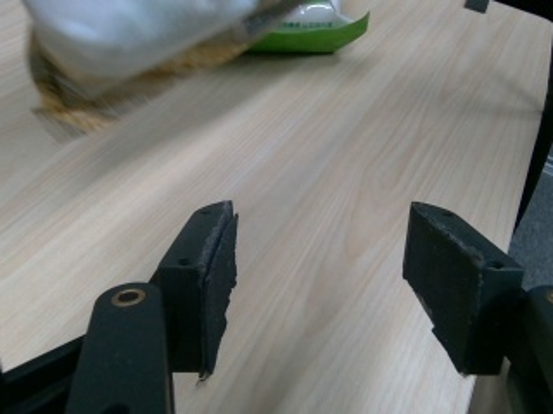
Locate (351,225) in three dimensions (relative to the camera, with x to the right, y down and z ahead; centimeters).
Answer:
(3.8, 0.9, 18.8)

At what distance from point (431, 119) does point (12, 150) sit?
0.248 m

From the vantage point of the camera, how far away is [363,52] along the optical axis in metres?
0.288

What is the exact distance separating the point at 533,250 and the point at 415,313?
0.973 metres

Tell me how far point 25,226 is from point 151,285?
0.137 metres

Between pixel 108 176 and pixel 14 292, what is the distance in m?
0.068

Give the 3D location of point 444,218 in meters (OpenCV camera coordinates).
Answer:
(0.041, 0.003, 0.089)

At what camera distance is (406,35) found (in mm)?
310

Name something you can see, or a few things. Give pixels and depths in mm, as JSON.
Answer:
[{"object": "blurred snack bag", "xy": [137, 43], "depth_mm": 137}]

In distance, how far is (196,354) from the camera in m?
0.074

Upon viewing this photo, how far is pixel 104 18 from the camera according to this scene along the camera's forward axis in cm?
12.9

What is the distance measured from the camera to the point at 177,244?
0.264ft

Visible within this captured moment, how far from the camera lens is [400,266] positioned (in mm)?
176

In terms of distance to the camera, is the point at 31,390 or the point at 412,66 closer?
the point at 31,390

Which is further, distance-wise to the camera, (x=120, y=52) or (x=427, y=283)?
(x=120, y=52)

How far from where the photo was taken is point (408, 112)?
24.7cm

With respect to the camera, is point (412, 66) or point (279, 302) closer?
point (279, 302)

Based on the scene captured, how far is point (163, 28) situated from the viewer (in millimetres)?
139
